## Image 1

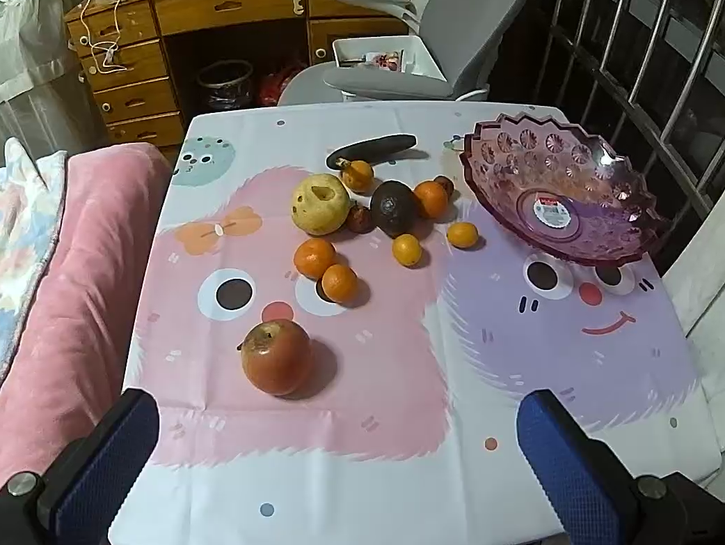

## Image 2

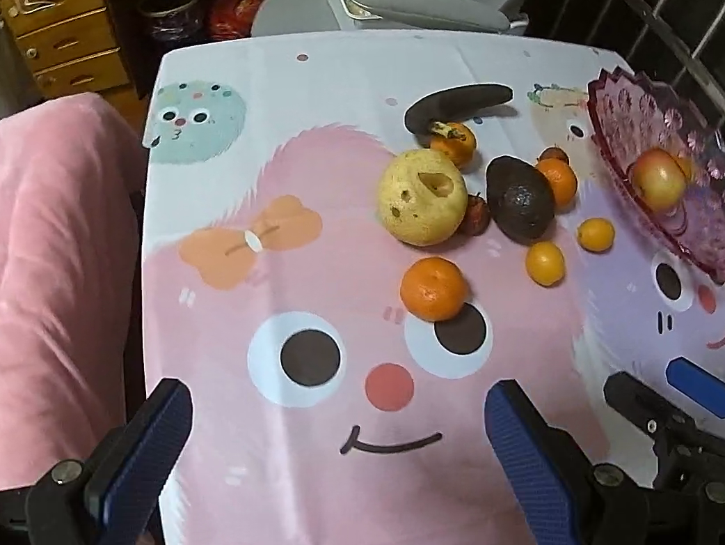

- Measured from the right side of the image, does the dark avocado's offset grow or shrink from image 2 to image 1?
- grow
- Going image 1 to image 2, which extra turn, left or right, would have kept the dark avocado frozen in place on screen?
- right
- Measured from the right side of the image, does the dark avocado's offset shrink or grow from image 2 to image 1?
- grow
